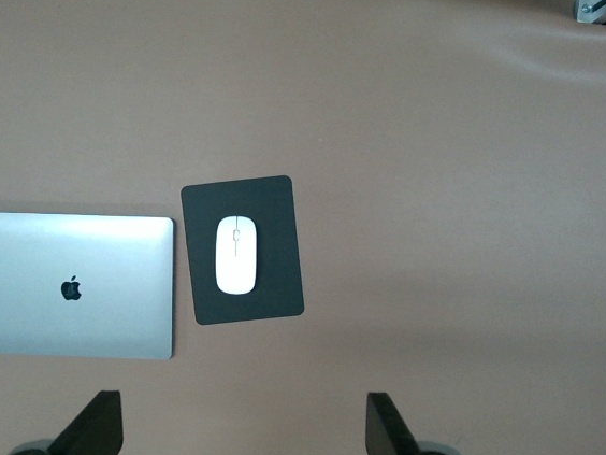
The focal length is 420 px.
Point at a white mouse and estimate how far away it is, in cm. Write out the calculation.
Pixel: (236, 232)
Edge pixels: (236, 215), (236, 294)
Apparent span = 294 - 215 = 79 px
Actual span ≈ 11.5 cm
Depth = focal length · actual span / apparent span = 420 · 11.5 / 79 = 61.1 cm
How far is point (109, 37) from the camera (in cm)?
59.9
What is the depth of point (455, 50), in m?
0.602
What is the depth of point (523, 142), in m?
0.612
